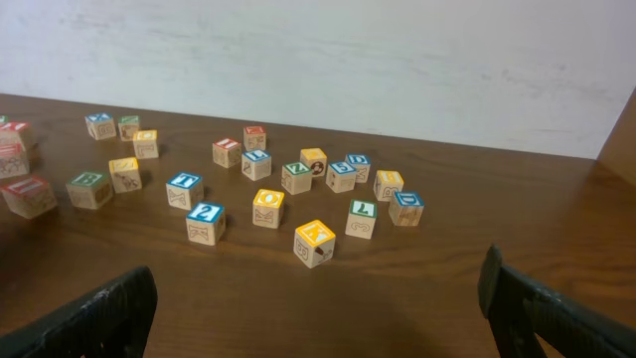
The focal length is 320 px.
Which of the wooden cube located at 314,238 and the block located at 206,217 has the smaller distance to the fingertips? Answer: wooden cube
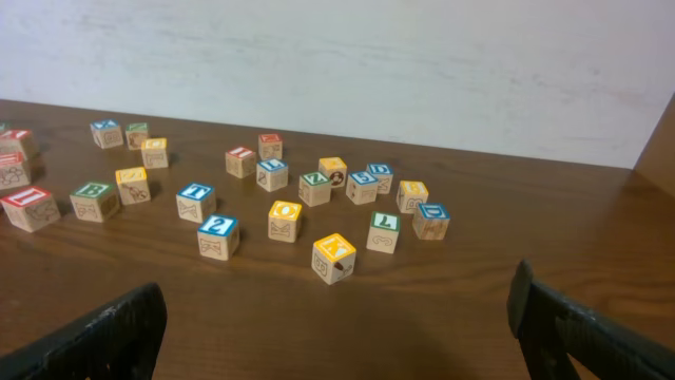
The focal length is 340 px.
Which of the big red-framed cube located at 239,157 and the yellow-topped cube located at 333,252 has the smaller distance to the fingertips? Answer: yellow-topped cube
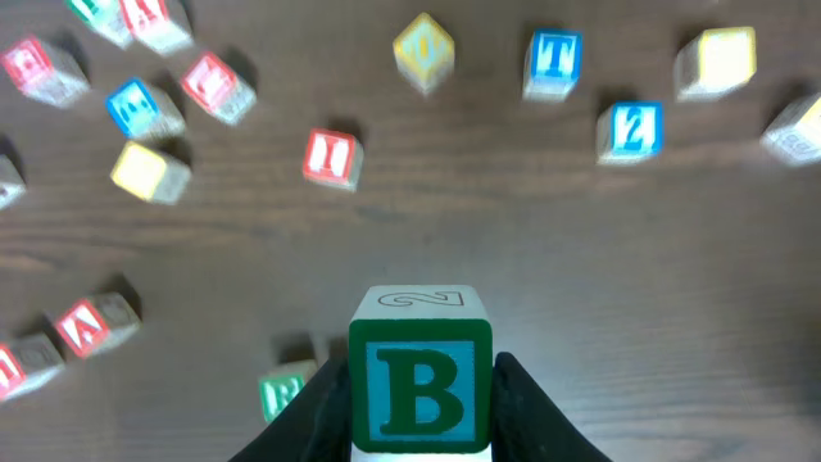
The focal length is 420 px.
Which of the yellow-topped cube located at 149,173 and the big red-framed cube located at 331,167 has the smaller distance to the fingertips? Answer: big red-framed cube
